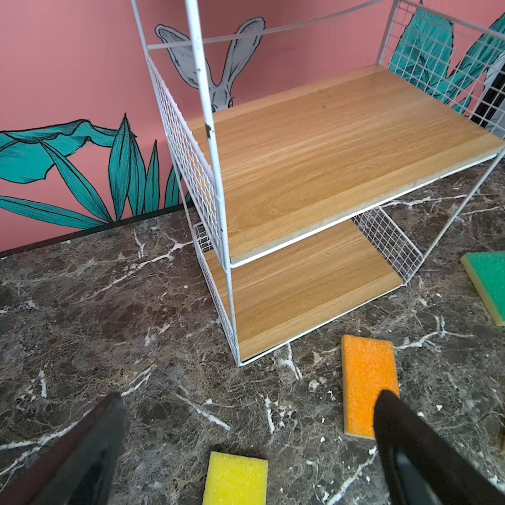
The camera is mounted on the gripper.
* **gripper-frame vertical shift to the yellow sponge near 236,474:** 278 millimetres down
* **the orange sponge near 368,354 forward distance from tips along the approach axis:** 225 millimetres
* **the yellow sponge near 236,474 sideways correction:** 9 millimetres left
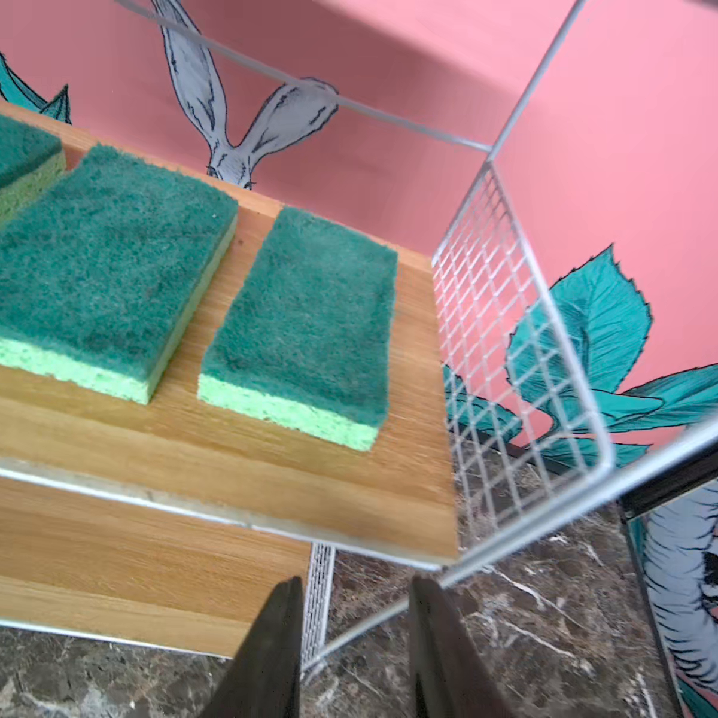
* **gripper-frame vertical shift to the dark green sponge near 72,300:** 45 millimetres up
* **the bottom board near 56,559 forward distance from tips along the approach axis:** 153 millimetres
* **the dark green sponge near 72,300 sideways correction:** 95 millimetres left
